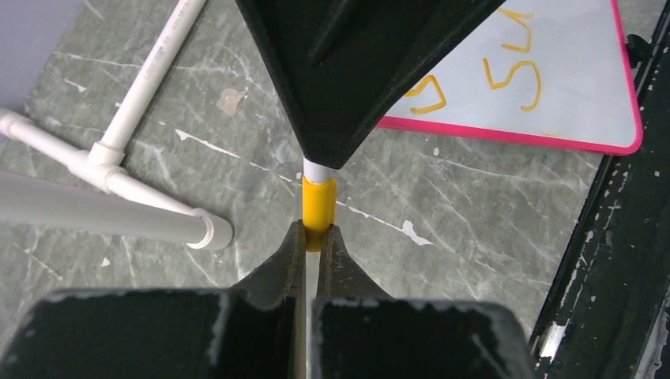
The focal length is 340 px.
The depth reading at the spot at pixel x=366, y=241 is 33.3 centimeters.
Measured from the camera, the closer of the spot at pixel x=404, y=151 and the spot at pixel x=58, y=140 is the spot at pixel x=404, y=151.
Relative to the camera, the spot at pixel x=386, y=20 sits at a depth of 7.5 centimeters.
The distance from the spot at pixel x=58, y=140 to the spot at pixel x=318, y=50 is 50.1 centimeters.
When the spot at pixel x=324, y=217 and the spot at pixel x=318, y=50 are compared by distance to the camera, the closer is the spot at pixel x=318, y=50.
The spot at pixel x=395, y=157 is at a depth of 34.3 centimeters.
